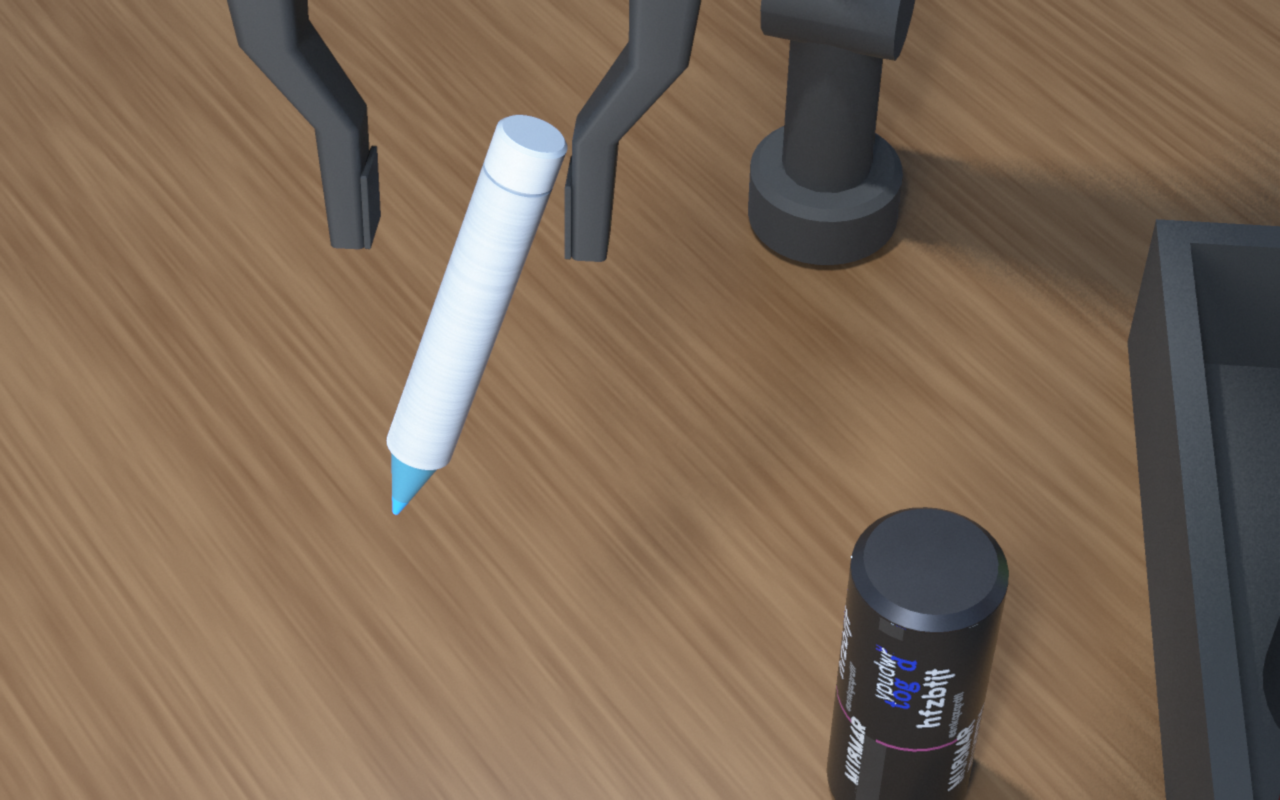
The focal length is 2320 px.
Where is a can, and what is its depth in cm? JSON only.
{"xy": [915, 656], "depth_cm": 77.2}
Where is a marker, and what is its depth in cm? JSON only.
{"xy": [473, 299], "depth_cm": 52.8}
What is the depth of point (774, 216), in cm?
104.6
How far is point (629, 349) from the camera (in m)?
1.024
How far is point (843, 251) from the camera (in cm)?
104.9
